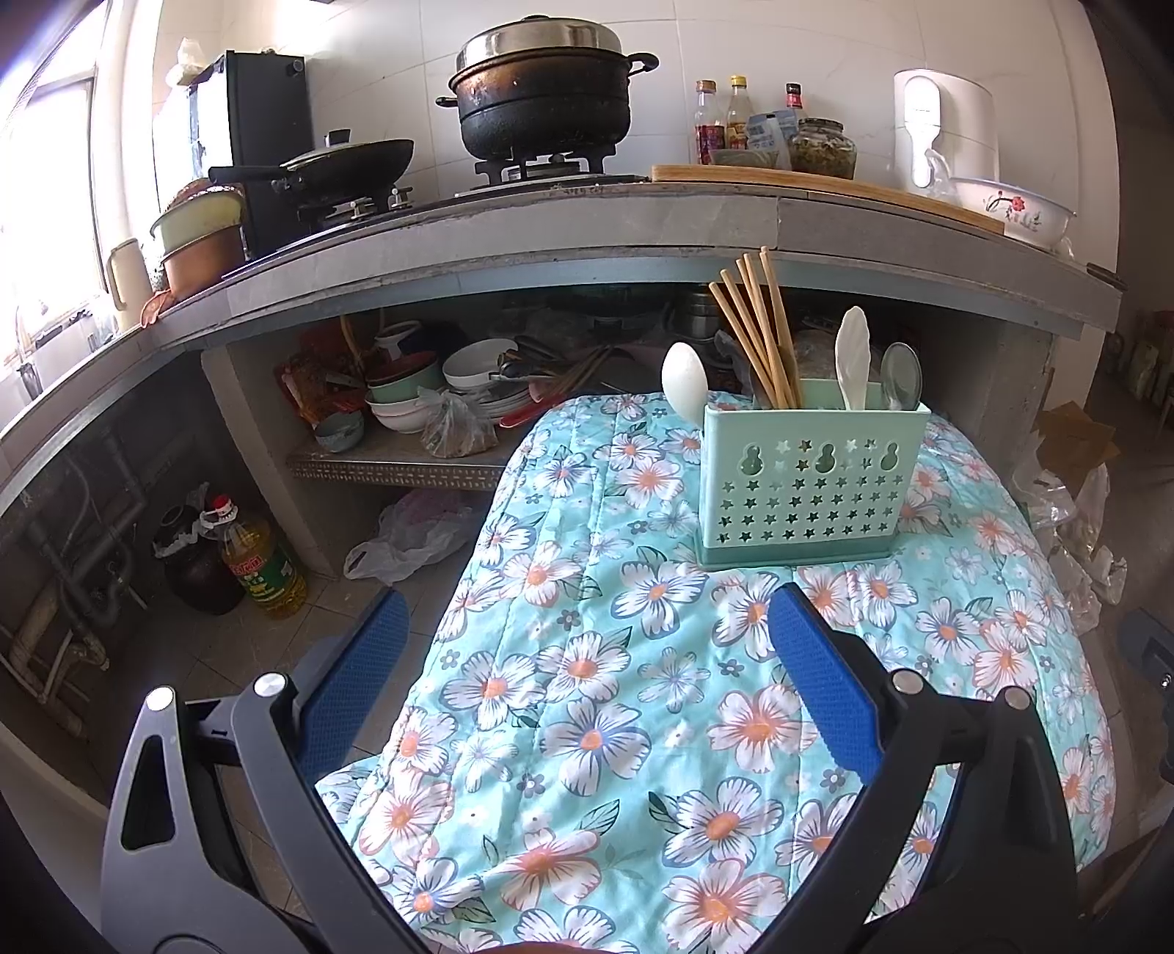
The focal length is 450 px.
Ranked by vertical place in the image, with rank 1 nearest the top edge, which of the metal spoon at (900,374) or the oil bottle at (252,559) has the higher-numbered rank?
the oil bottle
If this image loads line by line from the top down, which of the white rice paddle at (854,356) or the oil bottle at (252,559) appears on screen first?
the white rice paddle
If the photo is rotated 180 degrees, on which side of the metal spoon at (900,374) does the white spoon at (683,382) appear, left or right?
right
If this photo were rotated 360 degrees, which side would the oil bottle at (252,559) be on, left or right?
left
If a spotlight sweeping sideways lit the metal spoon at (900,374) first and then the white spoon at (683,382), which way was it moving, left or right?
left
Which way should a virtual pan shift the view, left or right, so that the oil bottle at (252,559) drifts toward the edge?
right
